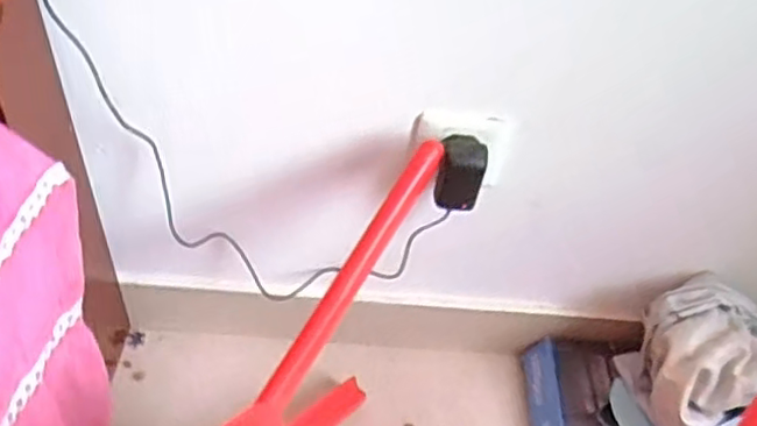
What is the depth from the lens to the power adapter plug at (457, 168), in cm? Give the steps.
Opposite edges: (467, 135), (455, 210)
Real size across the line of sight ≈ 7.1 cm
Apparent size = √((467 - 455)² + (210 - 135)²) = 76 px
Focal length ≈ 760 px
Depth = focal length × real size / apparent size = 760 × 7.1 / 76 = 71.0 cm
